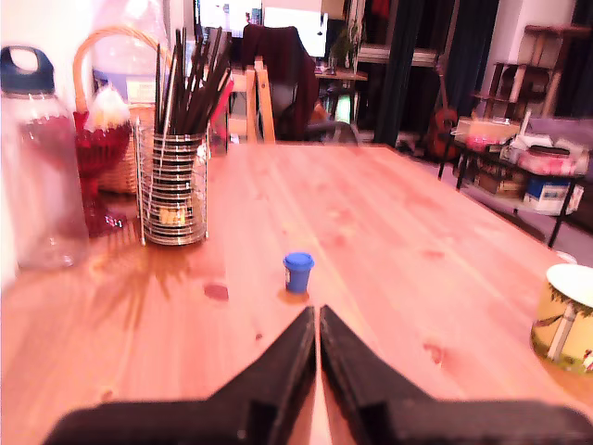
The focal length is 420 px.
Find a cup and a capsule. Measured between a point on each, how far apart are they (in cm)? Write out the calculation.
Cup: pixel (568, 318), depth ≈ 39.0 cm
Capsule: pixel (298, 271), depth ≈ 47.1 cm
Difference in the image plane ≈ 25.3 cm
Depth difference = 47.1 - 39.0 = 8.1 cm
Total distance = √(difference in the image plane² + depth difference²) = √(25.3² + 8.1²) = 26.6 cm
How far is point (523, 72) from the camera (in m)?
3.549
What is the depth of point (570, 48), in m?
3.344
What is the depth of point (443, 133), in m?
3.204
